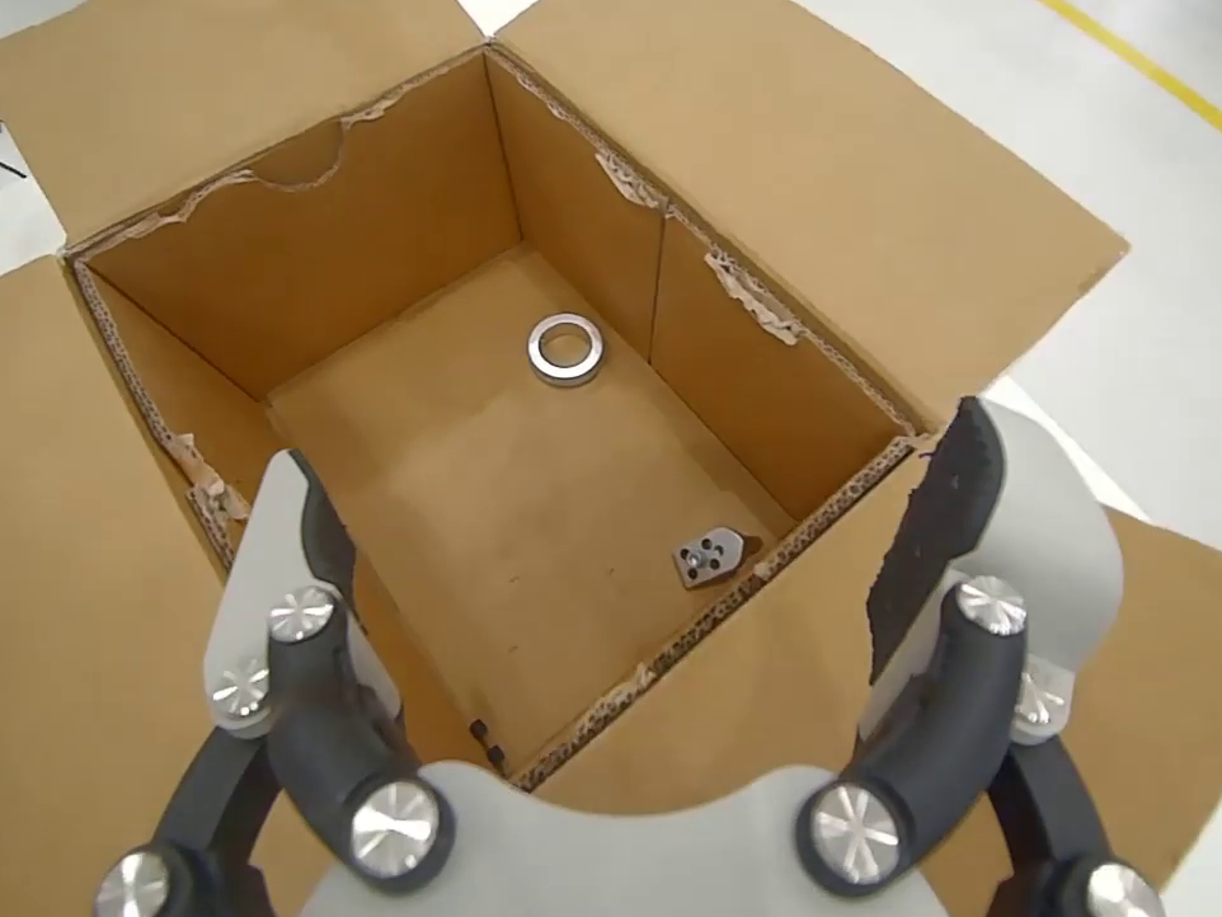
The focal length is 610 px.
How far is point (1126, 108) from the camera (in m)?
1.51
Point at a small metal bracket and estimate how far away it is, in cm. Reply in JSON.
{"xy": [713, 556], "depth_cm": 34.5}
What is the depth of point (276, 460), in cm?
10.7
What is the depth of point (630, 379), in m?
0.41
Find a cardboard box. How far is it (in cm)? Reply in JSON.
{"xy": [323, 207], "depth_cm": 32.7}
